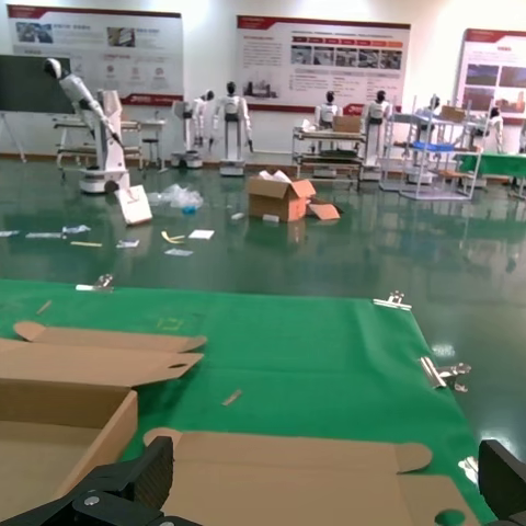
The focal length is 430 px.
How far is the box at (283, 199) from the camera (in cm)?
457.2
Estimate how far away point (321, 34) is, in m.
6.495
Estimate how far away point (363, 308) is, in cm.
85.0
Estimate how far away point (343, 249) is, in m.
3.769
